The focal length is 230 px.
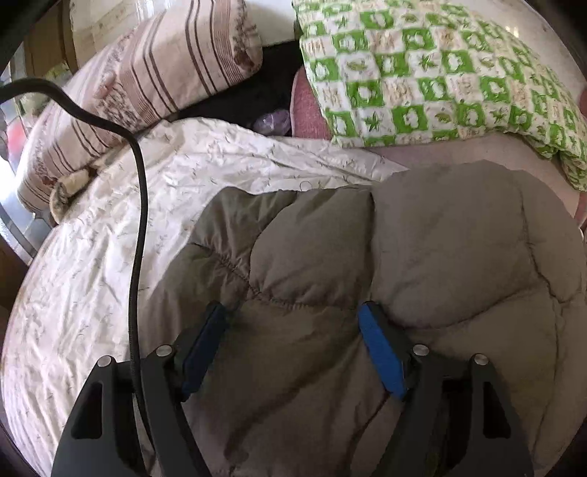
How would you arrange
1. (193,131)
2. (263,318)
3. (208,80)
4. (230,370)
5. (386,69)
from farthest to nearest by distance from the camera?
(193,131) → (208,80) → (386,69) → (263,318) → (230,370)

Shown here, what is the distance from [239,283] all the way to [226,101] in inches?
14.53

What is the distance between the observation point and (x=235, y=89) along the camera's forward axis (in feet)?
1.088

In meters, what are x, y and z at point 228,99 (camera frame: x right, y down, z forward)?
(-0.116, -0.267, 0.340)

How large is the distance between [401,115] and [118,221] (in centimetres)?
41.7

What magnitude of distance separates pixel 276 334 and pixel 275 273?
1.26 inches

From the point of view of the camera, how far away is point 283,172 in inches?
11.75

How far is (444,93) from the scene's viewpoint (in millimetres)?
182

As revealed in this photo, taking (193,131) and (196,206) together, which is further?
(193,131)

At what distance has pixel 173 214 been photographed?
0.871 feet

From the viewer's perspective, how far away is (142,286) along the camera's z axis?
20.7 cm

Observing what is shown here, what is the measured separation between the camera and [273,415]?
0.254 ft

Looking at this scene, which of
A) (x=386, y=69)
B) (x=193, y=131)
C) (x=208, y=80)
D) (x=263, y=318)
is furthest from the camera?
(x=193, y=131)

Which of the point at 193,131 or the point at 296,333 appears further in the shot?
the point at 193,131

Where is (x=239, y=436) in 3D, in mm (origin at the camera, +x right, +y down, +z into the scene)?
(-23, 83, 70)

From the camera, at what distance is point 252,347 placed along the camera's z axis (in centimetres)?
9.9

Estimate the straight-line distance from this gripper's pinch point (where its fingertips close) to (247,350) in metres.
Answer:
0.042

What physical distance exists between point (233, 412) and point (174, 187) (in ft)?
1.004

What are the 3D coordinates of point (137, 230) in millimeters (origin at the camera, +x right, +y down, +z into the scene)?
(-209, -20, 252)

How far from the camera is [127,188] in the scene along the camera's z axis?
301 mm

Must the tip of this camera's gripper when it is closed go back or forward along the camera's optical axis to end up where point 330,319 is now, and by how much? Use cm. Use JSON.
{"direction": "back", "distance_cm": 2.3}

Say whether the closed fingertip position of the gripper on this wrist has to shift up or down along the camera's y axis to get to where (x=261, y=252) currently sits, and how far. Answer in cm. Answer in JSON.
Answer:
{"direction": "up", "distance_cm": 3.0}

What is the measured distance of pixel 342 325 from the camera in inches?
4.15

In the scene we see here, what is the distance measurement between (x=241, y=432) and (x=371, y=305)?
0.280 ft

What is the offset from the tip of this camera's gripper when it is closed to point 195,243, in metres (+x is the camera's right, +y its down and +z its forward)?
(-0.065, -0.036, 0.012)

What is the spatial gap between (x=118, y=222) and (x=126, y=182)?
0.088 meters

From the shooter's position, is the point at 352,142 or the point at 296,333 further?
the point at 352,142
